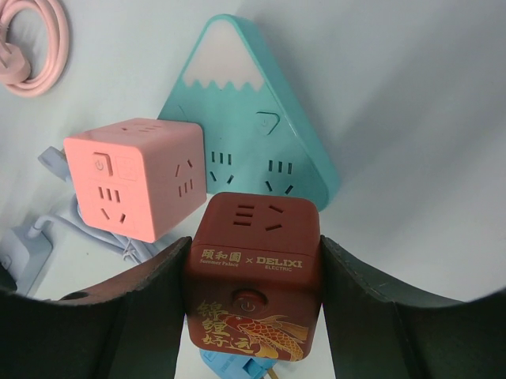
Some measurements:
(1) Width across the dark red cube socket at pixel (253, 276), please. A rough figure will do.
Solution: ~5 centimetres.
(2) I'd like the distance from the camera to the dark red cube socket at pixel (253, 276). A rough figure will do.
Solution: ~11 centimetres.
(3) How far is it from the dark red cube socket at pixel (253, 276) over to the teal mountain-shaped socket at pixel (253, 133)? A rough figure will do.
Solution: ~11 centimetres.
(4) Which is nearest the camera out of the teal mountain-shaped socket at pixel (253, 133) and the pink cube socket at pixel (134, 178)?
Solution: The pink cube socket.
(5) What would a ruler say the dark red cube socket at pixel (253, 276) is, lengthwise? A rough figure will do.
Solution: ~7 centimetres.
